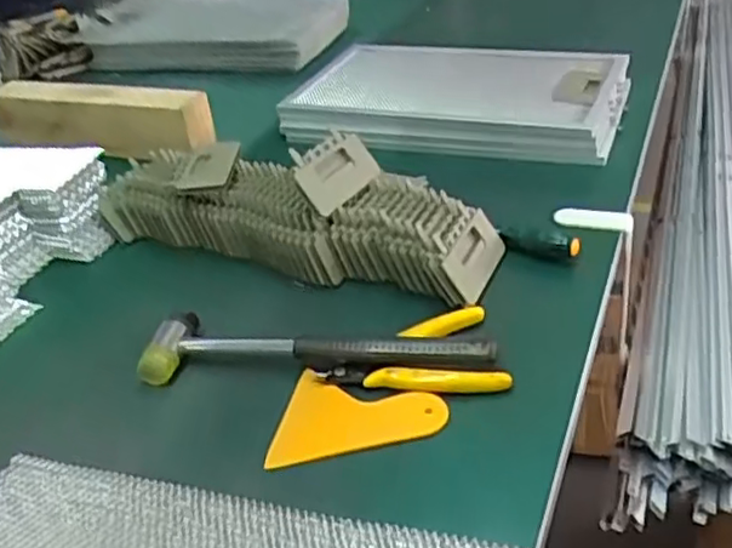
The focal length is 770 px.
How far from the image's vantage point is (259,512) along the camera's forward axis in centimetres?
41.5

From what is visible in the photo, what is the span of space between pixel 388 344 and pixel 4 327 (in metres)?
0.306

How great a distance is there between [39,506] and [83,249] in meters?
0.287

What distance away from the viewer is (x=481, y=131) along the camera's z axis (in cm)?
73.3

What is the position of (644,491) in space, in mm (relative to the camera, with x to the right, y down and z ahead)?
(219, 172, 606)

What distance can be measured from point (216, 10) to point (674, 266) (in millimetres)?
835

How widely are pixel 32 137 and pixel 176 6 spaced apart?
49.3 cm

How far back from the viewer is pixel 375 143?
0.800m

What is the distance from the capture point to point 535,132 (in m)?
0.704

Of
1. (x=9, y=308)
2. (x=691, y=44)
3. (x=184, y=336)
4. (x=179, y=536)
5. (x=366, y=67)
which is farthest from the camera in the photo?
(x=691, y=44)

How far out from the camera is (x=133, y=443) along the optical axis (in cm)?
53.1

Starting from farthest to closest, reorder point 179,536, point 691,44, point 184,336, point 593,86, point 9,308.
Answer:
point 691,44, point 593,86, point 9,308, point 184,336, point 179,536

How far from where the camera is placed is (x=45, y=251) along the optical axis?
664 mm

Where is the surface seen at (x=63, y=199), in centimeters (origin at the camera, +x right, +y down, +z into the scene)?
(-25.8, -6.3, 65.5)

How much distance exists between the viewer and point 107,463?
534mm

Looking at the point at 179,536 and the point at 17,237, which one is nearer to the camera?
the point at 179,536

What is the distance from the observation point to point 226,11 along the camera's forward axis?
124.3cm

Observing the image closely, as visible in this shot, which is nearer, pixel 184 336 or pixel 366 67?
pixel 184 336

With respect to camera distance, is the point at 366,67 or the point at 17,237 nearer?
the point at 17,237

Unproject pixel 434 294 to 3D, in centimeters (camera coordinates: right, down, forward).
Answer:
(5.0, 1.5, 55.9)

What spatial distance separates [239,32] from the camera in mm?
1259

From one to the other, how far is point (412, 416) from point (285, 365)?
0.101 metres

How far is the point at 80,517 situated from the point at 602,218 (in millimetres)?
436
